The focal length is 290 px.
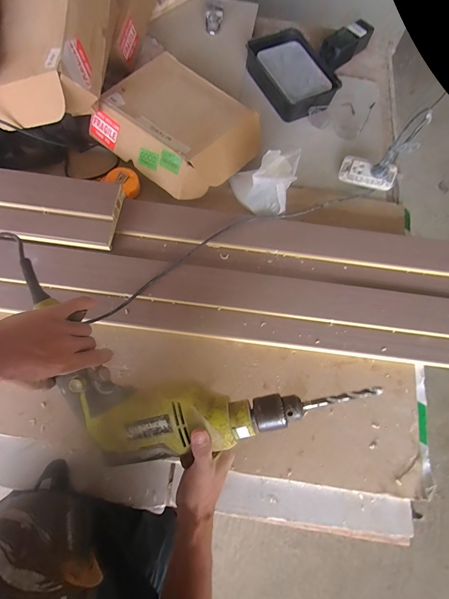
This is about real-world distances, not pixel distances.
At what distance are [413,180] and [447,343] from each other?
5.742 feet

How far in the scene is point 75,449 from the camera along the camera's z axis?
0.449 m

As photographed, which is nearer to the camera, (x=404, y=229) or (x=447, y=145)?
(x=404, y=229)

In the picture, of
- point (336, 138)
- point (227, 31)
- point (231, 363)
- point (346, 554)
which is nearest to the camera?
point (231, 363)

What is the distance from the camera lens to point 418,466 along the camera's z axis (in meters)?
0.461

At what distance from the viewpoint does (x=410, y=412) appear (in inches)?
19.27

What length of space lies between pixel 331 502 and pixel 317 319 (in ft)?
0.917

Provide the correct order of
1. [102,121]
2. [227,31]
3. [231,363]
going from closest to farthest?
[231,363] → [102,121] → [227,31]

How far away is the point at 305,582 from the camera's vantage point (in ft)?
3.635

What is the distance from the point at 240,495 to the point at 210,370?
19.1 cm

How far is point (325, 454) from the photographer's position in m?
0.460

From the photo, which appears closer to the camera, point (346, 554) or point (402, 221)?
point (402, 221)

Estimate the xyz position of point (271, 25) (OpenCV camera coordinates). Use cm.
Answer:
(14.1, -81.9, 86.4)

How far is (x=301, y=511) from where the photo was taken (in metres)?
0.436

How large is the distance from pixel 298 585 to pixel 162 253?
136.9 cm

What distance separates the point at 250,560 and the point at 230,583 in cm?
10.6

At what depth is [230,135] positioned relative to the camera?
0.554 meters

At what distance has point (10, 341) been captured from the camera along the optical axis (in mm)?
294

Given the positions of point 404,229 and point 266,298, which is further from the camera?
point 404,229

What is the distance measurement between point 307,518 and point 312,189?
0.609 metres

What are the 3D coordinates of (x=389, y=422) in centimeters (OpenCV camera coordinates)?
(27.5, 20.5, 48.0)

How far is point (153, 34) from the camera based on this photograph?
749mm

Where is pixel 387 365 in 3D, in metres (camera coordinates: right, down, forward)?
(0.289, 0.117, 0.512)
